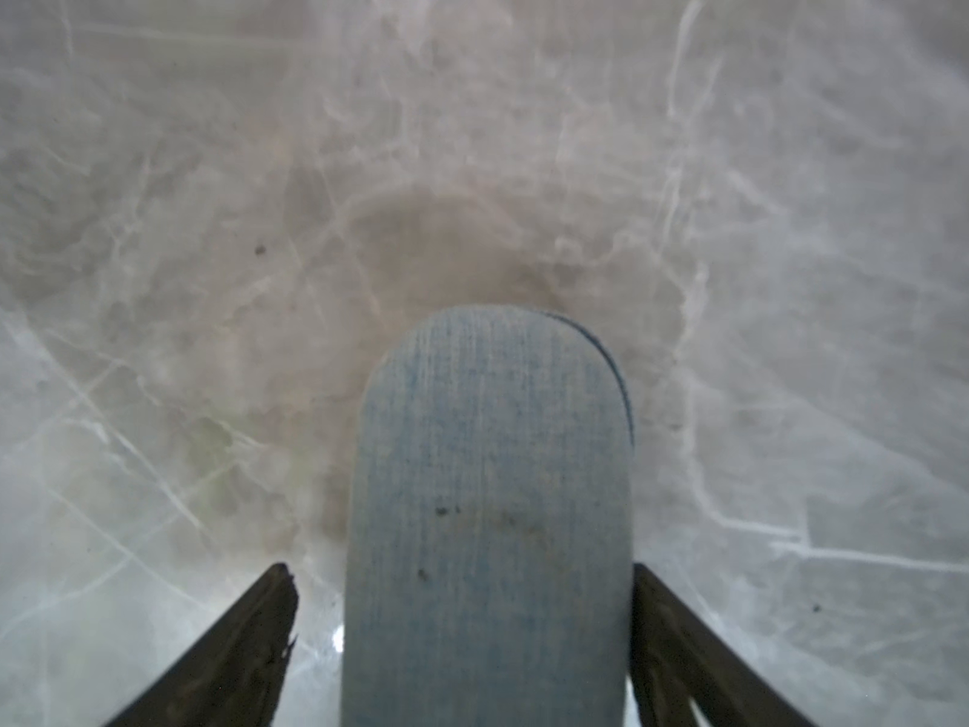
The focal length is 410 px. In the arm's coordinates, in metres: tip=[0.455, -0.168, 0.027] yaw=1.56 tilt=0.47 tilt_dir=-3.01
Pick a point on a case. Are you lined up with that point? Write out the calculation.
Case: at (486, 504)
Going straight down, the gripper lands at: (455, 589)
Error right in the image ≈ 0.008 m
Error up in the image ≈ 0.025 m
Image right, in the arm's axes = (cos(yaw), sin(yaw)) = (cos(1.56), sin(1.56)) = (0.011, 1.000)
Image up, in the arm's axes = (-sin(yaw), cos(yaw)) = (-1.000, 0.011)
Move = error right * image right + error up * image up = 0.008 * (0.011, 1.000) + 0.025 * (-1.000, 0.011) = (-0.025, 0.008) m
Target = tip + move = (0.455, -0.168) + (-0.025, 0.008) = (0.430, -0.160) m
Distance to move = sqrt((-0.025)^2 + 0.008^2) = 0.026 m
Lined up (within 0.02 m)? 0.026 >= 0.02, so no
